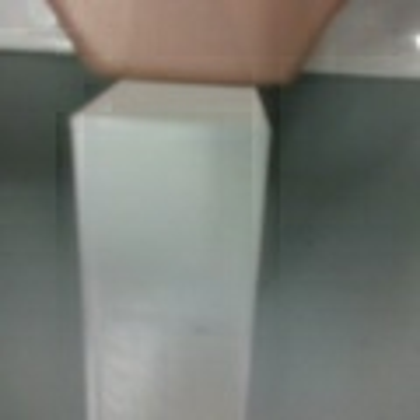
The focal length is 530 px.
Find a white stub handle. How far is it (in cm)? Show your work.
Position in the image: (169, 264)
Endpoints: (82, 250), (257, 250)
Size in the image = 257 - 82 = 175 px
True size ≈ 1.8 cm
Depth = focal length × true size / size in the image = 530 × 1.8 / 175 = 5.5 cm
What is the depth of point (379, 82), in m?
0.127
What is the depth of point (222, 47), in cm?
7.2
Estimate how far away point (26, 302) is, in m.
0.148
